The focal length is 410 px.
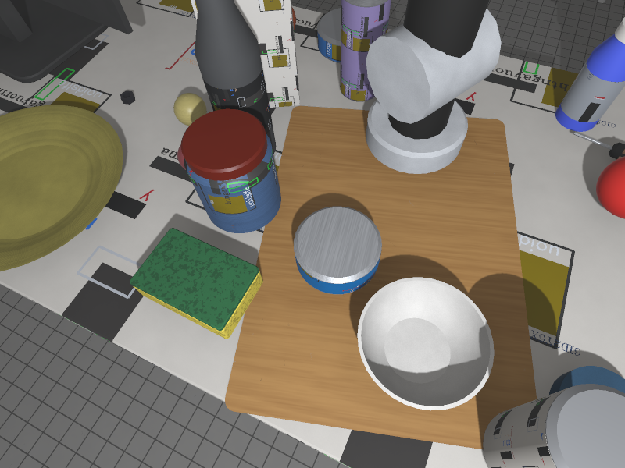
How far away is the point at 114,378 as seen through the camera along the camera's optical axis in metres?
1.042

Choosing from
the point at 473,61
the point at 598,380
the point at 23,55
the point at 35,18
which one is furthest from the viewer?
the point at 35,18

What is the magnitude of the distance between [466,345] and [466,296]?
0.143 feet

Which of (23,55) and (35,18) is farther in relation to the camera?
(35,18)

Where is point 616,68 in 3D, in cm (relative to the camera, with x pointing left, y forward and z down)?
(-31.1, 42.3, -17.0)

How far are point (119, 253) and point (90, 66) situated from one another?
12.96 inches

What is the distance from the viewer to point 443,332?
14.86 inches

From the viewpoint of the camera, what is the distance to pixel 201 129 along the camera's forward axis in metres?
0.379

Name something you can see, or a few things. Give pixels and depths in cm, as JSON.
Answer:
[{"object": "nut", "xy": [127, 97], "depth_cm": 54.9}, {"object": "bowl", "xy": [426, 343], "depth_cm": 37.4}, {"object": "sponge", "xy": [198, 281], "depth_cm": 38.3}, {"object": "ball", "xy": [189, 108], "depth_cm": 49.8}]

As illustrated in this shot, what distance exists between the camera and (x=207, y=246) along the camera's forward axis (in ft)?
1.317

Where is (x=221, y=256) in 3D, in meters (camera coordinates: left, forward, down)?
(0.087, 0.396, 0.021)

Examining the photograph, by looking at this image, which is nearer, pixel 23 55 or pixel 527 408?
pixel 527 408

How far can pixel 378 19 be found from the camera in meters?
0.440

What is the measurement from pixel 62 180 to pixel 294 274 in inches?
12.02

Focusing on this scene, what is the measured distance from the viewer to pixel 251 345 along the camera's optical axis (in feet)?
1.259

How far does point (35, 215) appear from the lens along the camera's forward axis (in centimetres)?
46.5

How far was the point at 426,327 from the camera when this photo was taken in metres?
0.381

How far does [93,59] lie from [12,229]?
0.293m
